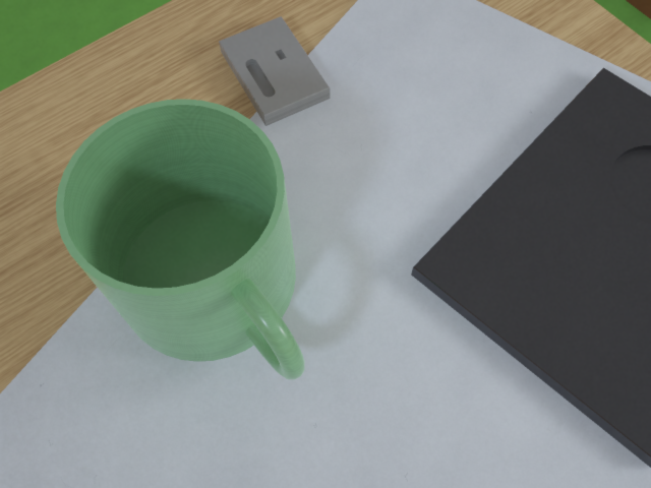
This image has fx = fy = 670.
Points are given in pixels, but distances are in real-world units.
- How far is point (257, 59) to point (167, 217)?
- approx. 4.4 inches
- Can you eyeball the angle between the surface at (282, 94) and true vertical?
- approx. 90 deg
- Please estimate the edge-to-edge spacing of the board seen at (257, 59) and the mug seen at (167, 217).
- approx. 2.0 inches
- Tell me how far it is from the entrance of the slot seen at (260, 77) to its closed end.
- approx. 0.2 inches
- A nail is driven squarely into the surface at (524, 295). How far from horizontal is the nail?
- approx. 90 deg
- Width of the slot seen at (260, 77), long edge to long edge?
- approx. 0.3 inches
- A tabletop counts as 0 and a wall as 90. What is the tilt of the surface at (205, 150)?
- approx. 90 deg
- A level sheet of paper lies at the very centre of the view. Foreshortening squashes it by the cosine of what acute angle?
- approx. 26 deg
